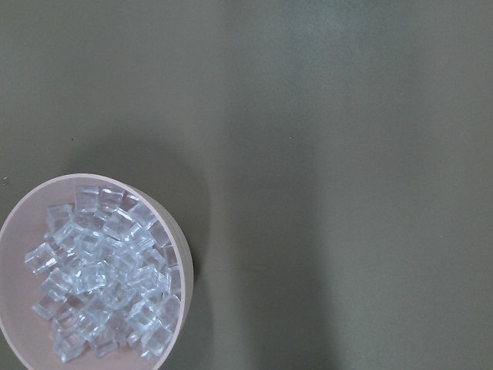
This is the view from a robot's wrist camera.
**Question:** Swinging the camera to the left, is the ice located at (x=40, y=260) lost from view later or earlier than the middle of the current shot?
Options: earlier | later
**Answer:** later

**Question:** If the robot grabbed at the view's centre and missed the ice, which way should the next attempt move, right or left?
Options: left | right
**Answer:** left

